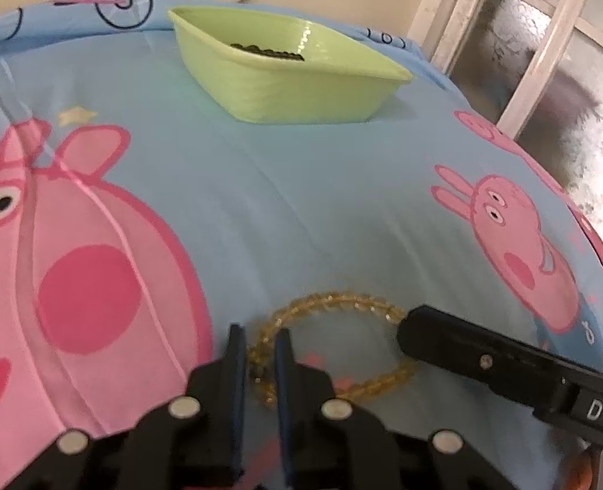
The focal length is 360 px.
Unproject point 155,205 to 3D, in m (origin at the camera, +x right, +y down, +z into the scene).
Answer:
(-0.067, -0.019, 0.157)

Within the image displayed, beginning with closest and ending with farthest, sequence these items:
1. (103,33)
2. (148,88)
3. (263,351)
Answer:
(263,351) → (148,88) → (103,33)

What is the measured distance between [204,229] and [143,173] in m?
0.049

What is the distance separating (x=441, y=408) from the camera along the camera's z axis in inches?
5.26

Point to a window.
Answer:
(601, 33)

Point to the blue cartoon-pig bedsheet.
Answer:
(309, 191)

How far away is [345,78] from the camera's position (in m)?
0.227

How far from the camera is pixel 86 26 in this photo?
0.920 feet

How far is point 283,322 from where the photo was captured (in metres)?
0.137

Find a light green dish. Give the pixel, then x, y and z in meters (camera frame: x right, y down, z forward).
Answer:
[297, 86], at (0.000, -0.101, 0.215)

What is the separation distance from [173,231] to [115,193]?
38 mm

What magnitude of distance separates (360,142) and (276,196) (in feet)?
0.360

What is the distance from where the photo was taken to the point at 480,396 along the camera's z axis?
0.473 feet

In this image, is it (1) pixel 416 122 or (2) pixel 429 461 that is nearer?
(2) pixel 429 461

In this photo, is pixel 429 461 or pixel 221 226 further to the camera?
pixel 221 226

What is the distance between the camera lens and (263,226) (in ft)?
0.555

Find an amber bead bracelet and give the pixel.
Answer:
(333, 299)

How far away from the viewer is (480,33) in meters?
0.553

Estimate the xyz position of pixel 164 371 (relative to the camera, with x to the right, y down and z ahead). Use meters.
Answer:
(-0.045, 0.042, 0.108)

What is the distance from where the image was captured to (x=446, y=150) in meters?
0.318

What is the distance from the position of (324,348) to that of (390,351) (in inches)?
1.21
